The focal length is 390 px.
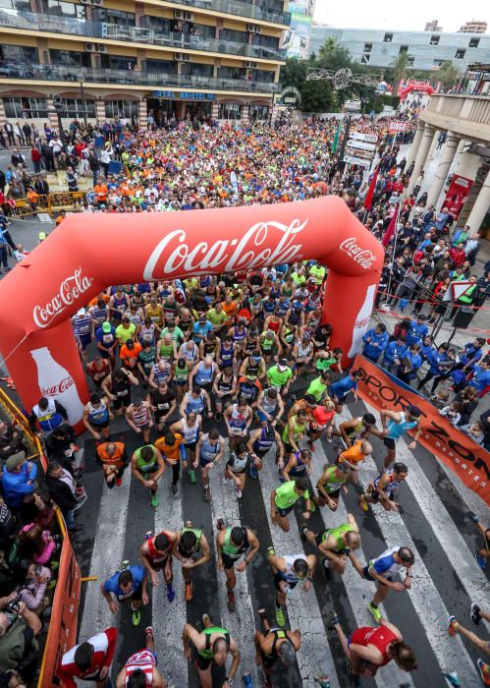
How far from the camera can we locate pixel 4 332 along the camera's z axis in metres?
6.27

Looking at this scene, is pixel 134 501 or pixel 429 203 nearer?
pixel 134 501

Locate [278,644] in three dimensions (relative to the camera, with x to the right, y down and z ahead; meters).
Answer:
(0.36, 3.23, 4.18)

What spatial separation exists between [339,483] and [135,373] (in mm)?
5197

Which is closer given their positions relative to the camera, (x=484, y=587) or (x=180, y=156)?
(x=484, y=587)

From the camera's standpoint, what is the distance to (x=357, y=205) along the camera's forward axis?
21.6 m

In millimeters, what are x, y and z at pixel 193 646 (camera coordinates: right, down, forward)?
(-574, 3392, 4363)

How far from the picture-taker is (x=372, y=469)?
312 inches

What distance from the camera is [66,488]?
18.7 feet

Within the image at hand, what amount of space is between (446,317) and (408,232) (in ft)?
16.4

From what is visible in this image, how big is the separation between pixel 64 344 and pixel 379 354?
7272 mm

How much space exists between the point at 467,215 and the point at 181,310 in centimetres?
1863

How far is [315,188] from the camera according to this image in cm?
2284

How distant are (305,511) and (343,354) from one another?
466 cm

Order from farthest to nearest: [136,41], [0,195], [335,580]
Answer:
[136,41] → [0,195] → [335,580]

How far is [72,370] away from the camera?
24.2 feet

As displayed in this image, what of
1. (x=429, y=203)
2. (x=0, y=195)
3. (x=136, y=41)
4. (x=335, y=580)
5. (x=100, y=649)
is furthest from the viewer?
(x=136, y=41)

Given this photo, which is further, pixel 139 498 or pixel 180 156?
pixel 180 156

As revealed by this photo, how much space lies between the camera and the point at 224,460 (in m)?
7.79

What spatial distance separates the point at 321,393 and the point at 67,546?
497cm

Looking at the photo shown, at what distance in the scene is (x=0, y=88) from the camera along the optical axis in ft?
98.6

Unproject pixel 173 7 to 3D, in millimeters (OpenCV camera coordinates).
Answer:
(-6880, -32280, 37281)

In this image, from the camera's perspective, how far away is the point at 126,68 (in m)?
37.8
